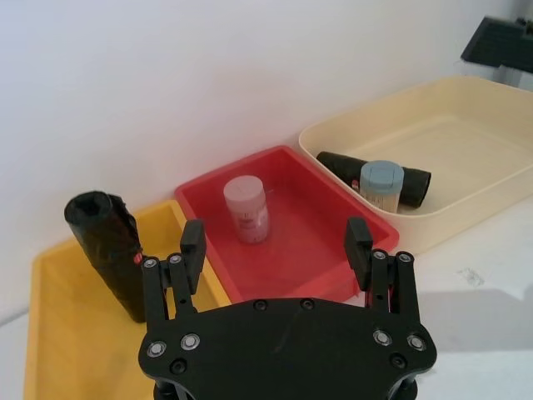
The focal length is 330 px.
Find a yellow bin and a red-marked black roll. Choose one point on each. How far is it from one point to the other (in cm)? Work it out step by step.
Yellow bin: at (84, 339), depth ≈ 37.3 cm
Red-marked black roll: at (98, 218), depth ≈ 28.0 cm
Gap in the image plane ≈ 15.8 cm
Depth gap = 37.3 - 28.0 = 9.3 cm
Total distance = √(gap in the image plane² + depth gap²) = √(15.8² + 9.3²) = 18.3 cm
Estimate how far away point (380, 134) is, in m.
0.59
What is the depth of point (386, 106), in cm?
57.0
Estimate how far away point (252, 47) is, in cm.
42.1
